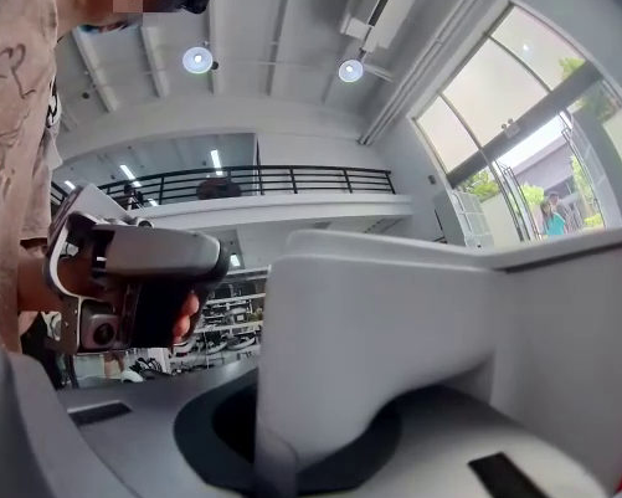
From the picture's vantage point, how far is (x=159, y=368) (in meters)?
1.64

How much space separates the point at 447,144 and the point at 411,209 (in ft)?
5.24

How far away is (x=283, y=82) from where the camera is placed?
357.6cm

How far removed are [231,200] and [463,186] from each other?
4.40 m

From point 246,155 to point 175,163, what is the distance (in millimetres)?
2384

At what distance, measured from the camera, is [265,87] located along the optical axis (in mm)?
3692

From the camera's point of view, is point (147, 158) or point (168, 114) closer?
point (168, 114)

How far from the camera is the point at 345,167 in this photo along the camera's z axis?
4.01 meters

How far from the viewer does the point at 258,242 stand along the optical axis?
419.3 cm

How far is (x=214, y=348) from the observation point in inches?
91.71

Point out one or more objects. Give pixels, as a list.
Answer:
- handle [395, 335]

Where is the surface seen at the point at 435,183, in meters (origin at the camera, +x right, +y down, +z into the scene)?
(2.499, -1.319, 3.339)

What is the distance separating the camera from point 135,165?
4368mm

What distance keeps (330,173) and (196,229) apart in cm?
290.1

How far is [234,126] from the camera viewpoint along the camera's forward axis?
352.3cm

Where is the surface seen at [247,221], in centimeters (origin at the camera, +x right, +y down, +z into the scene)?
(-104.2, -45.7, 297.4)

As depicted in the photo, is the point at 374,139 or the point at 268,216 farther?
the point at 374,139
